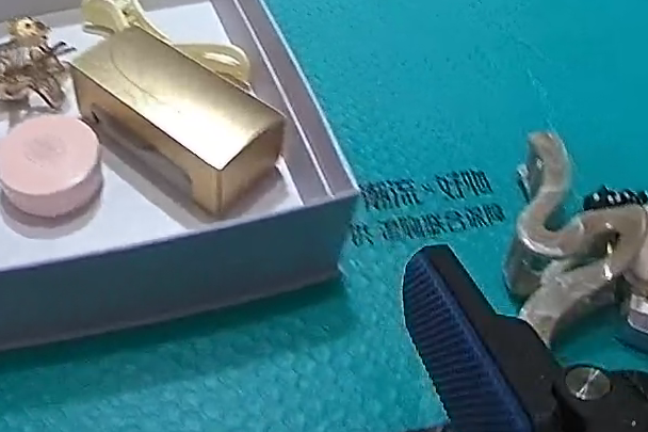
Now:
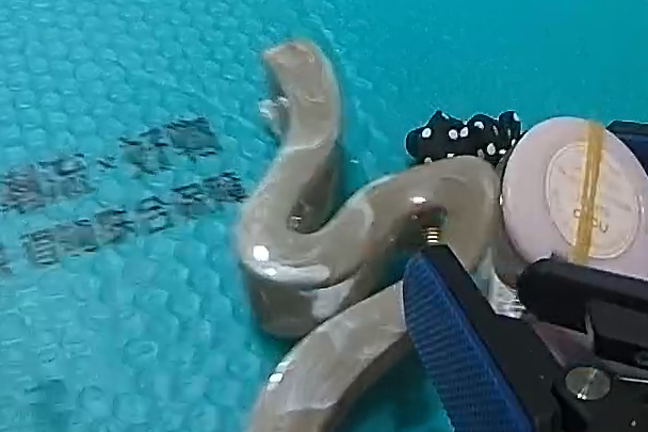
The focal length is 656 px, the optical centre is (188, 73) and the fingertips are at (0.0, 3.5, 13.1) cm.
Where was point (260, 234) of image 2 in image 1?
[530, 229]
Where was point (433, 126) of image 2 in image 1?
[600, 193]
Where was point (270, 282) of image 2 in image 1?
[534, 253]
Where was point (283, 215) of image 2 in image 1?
[540, 221]
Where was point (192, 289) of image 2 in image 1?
[474, 264]
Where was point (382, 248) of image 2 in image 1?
[587, 246]
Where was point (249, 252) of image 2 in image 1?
[525, 237]
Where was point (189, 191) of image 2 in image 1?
[474, 211]
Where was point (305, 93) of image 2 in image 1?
[552, 161]
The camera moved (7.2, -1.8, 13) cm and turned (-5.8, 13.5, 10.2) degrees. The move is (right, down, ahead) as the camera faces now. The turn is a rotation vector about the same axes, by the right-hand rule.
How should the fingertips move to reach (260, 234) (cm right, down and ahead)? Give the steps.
Same point in image 1: (530, 229)
Lens distortion: too large to triangulate
Depth by eye ≈ 14.2 cm
Right of the camera = (x - centre x) × depth / focal length = (260 - 188) × 14.2 / 656 = 1.6 cm
Down from the camera = (y - centre y) × depth / focal length = (234 - 73) × 14.2 / 656 = 3.5 cm
From the fingertips = (right, down, depth) - fingertips = (1.6, 3.5, 14.2) - (0.0, 3.5, 13.1) = (1.6, 0.0, 1.1) cm
Is that point where the fingertips would close? maybe
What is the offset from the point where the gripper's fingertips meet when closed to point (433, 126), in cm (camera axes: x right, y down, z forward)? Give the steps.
Same point in image 1: (600, 193)
Lens distortion: too large to triangulate
Depth by eye ≈ 17.8 cm
Right of the camera ≈ 7.0 cm
Down from the camera ≈ 1.5 cm
From the fingertips = (right, down, depth) - fingertips = (7.0, 1.5, 17.8) - (0.0, 3.5, 13.1) = (7.0, -2.0, 4.7) cm
Is that point where the fingertips would close? no
